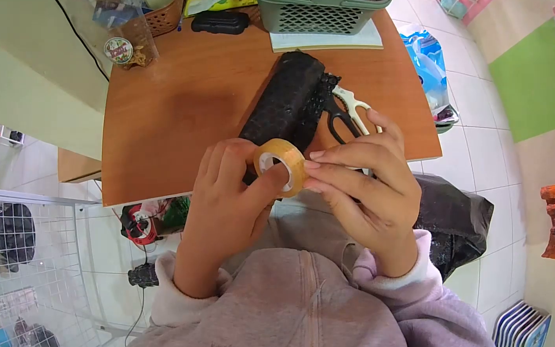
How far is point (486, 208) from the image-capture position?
0.926 meters

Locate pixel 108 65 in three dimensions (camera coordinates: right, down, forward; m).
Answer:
(-0.347, -0.230, 0.371)

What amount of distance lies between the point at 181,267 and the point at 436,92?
1.833 ft

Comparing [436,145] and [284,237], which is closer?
[436,145]

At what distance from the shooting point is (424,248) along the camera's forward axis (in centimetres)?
26.1

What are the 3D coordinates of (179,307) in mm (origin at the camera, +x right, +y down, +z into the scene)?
(-129, 170, 258)

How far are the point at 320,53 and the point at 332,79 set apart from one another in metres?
0.072

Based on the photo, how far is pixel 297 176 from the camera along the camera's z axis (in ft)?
0.596

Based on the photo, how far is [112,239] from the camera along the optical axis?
3.220 feet

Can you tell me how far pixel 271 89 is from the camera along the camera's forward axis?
319mm

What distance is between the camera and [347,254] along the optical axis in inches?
16.63

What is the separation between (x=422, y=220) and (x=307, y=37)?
2.634 feet

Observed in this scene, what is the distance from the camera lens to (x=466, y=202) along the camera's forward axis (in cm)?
84.8

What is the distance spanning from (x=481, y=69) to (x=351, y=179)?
198.8 cm

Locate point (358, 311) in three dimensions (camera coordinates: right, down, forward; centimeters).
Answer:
(9.2, 15.4, 23.0)

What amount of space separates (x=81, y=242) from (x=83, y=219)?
133mm

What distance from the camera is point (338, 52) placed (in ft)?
1.248

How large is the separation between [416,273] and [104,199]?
1.600ft

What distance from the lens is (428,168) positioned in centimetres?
108.1
